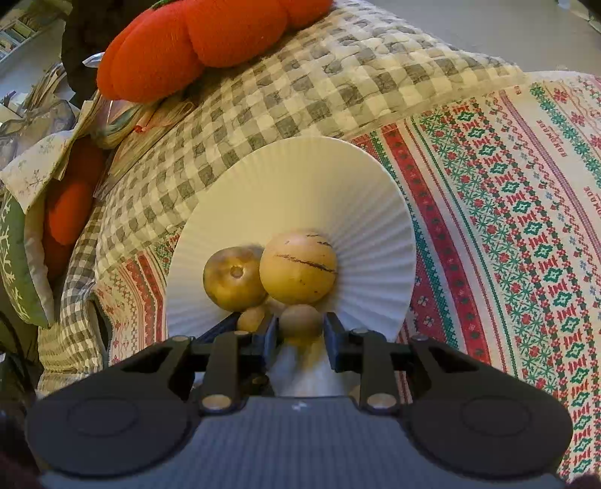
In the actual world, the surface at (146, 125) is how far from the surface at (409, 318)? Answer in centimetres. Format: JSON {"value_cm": 42.7}
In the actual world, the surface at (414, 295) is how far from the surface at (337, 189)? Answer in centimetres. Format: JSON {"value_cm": 8.4}
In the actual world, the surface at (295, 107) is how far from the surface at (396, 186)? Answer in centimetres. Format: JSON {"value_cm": 11.4}
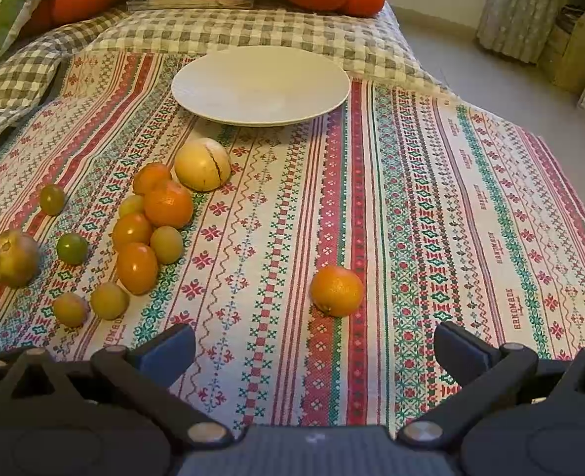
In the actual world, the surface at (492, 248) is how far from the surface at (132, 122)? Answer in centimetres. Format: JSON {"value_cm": 40.1}
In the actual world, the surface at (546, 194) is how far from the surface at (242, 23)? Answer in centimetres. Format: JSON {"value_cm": 45.7}
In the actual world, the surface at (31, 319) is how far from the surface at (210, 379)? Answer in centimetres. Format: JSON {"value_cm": 13.9}
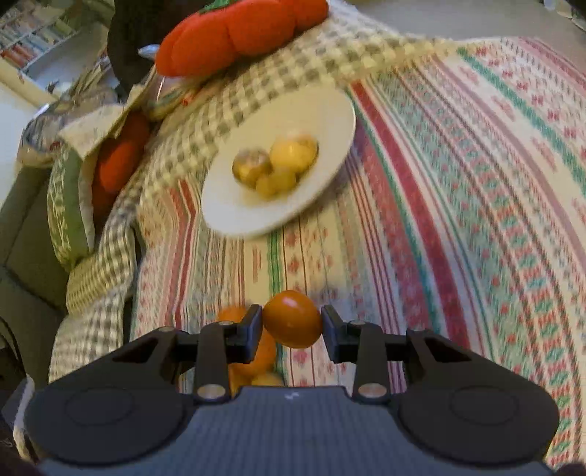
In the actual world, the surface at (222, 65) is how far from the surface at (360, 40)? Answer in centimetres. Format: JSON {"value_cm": 22.2}
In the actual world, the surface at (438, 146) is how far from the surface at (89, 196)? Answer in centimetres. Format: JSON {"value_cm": 61.5}
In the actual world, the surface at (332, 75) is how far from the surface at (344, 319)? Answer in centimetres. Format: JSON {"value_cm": 27.7}
